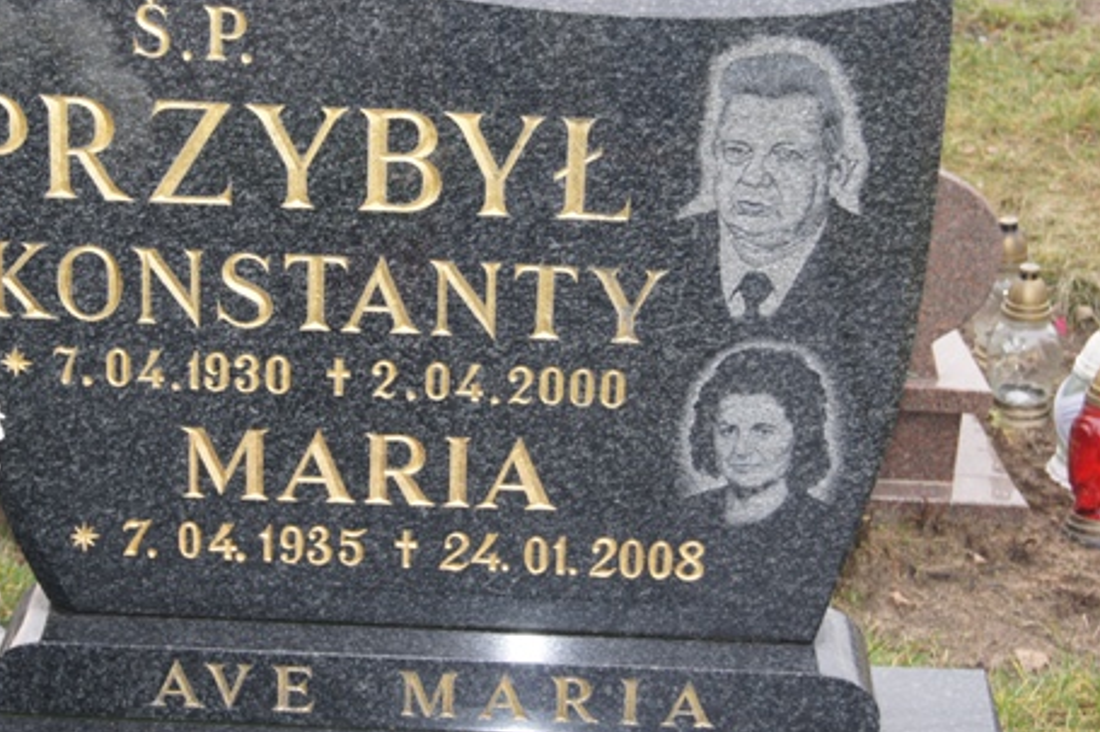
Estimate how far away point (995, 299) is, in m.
3.788
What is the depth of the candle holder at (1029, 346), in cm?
365.4
